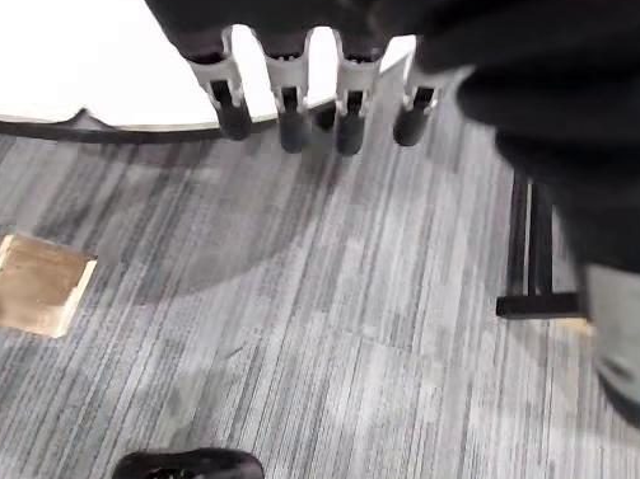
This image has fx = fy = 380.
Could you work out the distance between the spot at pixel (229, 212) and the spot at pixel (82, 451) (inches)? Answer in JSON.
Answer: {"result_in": 14.7}
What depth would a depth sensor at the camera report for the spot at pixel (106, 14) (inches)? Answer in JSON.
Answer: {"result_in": 9.2}
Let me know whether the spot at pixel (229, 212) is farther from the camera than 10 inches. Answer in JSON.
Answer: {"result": true}
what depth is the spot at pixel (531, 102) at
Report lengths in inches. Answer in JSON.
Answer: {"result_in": 2.2}
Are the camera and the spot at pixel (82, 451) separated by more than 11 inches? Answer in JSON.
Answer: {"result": true}
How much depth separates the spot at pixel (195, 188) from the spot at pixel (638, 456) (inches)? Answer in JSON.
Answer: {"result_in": 6.8}
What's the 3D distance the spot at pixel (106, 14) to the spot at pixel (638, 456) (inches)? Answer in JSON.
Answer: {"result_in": 45.3}
